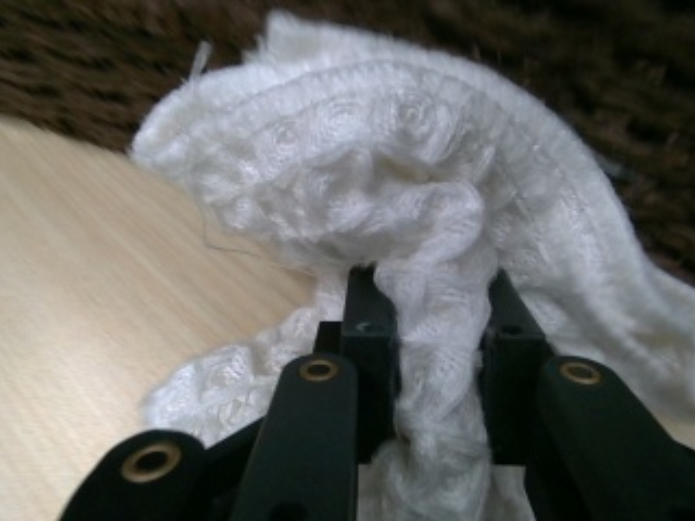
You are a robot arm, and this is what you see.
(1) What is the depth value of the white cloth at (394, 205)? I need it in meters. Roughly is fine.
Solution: Looks like 0.08 meters.
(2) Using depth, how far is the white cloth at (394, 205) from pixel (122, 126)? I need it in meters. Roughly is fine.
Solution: Just about 0.10 meters.
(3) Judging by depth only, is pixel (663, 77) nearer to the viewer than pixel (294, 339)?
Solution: Yep
